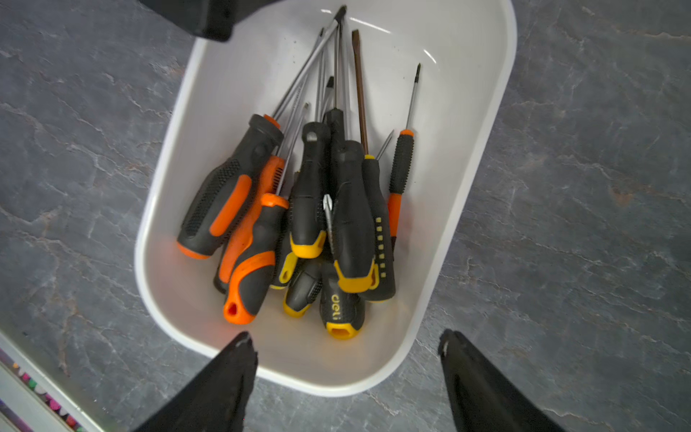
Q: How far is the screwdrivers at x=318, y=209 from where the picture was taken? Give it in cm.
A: about 15.9 cm
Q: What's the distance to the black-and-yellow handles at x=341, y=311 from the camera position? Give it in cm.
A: about 16.3 cm
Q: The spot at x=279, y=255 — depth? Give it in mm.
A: about 168 mm
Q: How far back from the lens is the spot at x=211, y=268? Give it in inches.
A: about 6.9 in
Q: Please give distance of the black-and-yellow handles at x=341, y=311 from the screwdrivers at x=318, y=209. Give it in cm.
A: about 6.6 cm
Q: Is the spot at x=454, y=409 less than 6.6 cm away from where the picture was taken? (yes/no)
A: no
